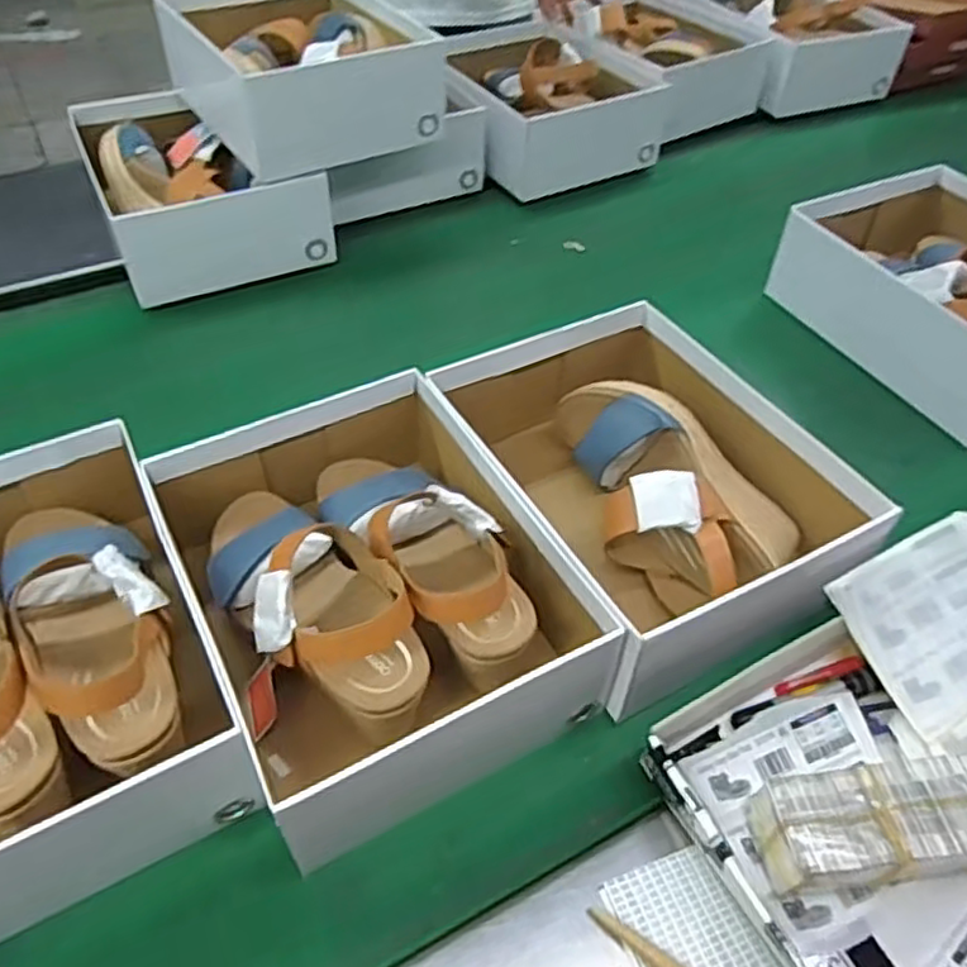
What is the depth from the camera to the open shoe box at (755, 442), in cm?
66.2
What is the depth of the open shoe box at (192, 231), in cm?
97.6
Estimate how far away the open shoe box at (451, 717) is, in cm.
58.3
